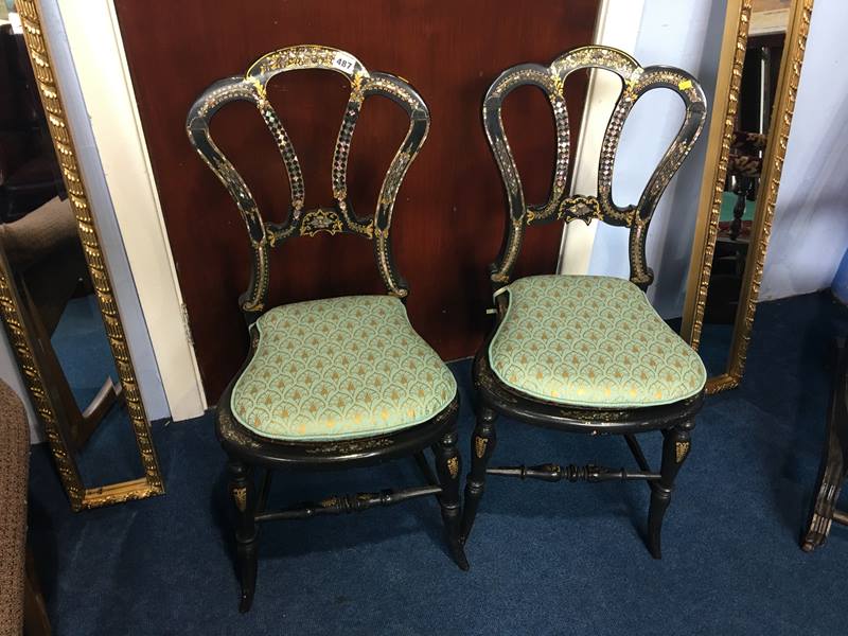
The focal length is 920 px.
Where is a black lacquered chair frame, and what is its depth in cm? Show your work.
Position in the image: (254, 304)
Edge pixels: (301, 46), (335, 512)
Span in pixels = sqrt((335 - 301)**2 + (512 - 46)**2) = 467 px
Actual span ~ 82.0 cm
Distance = focal length * actual span / span in pixels = 920 * 82.0 / 467 = 161.5 cm
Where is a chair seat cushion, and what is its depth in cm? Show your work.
Position in the image: (340, 372)
Edge pixels: (236, 381), (444, 364)
Span in pixels = sqrt((444 - 236)**2 + (381 - 364)**2) = 209 px
Actual span ~ 35.7 cm
Distance = focal length * actual span / span in pixels = 920 * 35.7 / 209 = 157.1 cm
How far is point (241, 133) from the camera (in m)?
1.81
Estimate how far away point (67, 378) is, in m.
1.82
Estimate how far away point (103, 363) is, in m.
1.83
